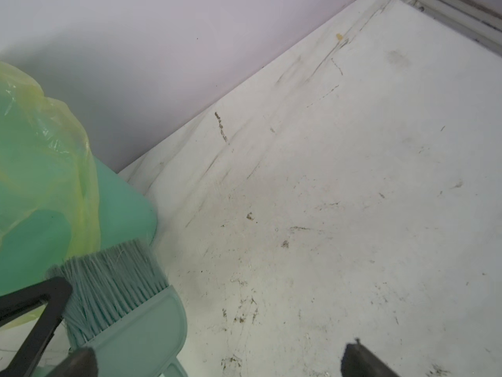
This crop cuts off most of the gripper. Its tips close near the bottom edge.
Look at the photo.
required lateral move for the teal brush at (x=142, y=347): left
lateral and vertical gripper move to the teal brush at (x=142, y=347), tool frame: 0.055 m to the left, 0.092 m down
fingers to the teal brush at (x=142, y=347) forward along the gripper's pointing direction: 0.075 m
